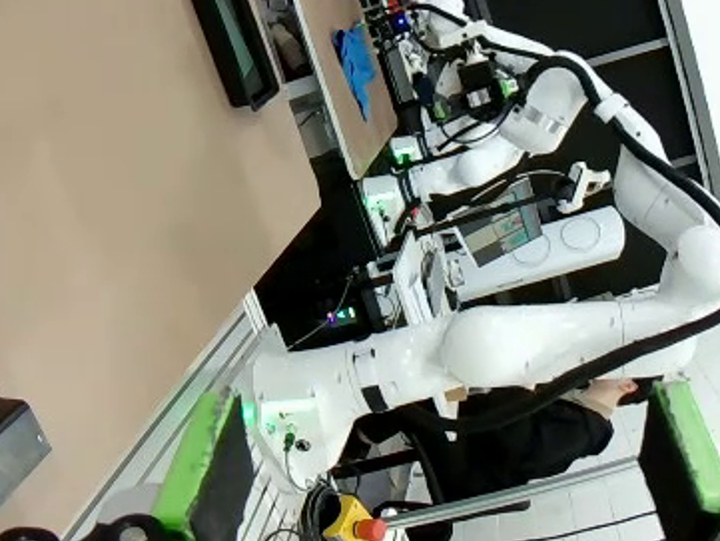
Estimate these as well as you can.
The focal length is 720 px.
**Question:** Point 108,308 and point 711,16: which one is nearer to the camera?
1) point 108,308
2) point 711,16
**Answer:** 1

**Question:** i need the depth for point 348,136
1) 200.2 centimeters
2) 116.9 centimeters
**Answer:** 1

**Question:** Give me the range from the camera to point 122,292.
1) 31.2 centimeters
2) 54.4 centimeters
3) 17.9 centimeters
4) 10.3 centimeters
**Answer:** 2

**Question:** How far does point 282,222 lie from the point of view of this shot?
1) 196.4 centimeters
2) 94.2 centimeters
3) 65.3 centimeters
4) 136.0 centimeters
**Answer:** 2

